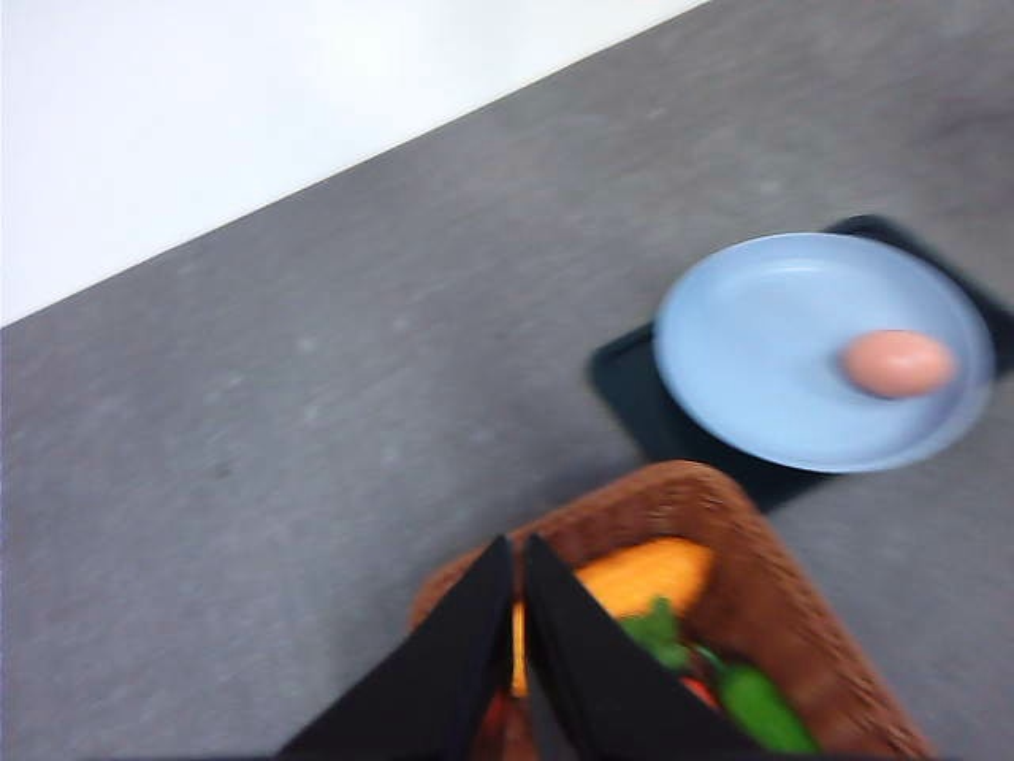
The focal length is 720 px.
In terms of the image's left and right, which way does the yellow corn cob go to reach the reddish-brown egg?
Right.
I need to know whether the reddish-brown egg is too wide for fingers that open to 2 cm. Is it? True or false?
True.
Given the blue plate seen at (761, 341), is the wicker basket seen at (745, 547) down or up from it in the picture?
Down.
In this wrist photo, which way must the wicker basket seen at (745, 547) be shifted sideways to sit at the horizontal centre?
Left.
Would the blue plate seen at (761, 341) need to be nudged right or left to be horizontally centred in the image?
Left.
Answer up or down. In the frame, which way is the reddish-brown egg from the yellow corn cob?
Up.
